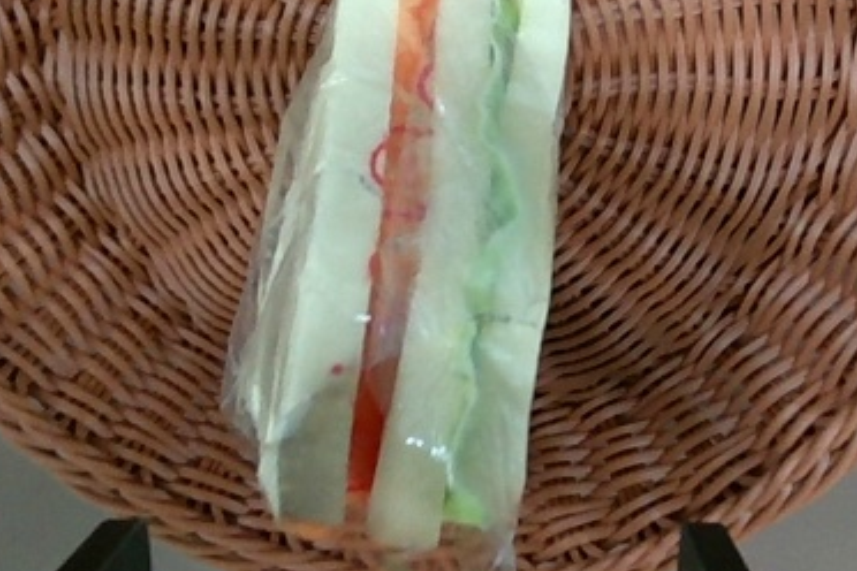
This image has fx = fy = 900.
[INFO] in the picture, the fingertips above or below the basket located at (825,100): below
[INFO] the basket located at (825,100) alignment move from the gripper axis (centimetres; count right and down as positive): (10.2, -7.9)
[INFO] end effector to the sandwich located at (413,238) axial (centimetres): 0.9
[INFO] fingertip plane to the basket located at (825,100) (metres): 0.085
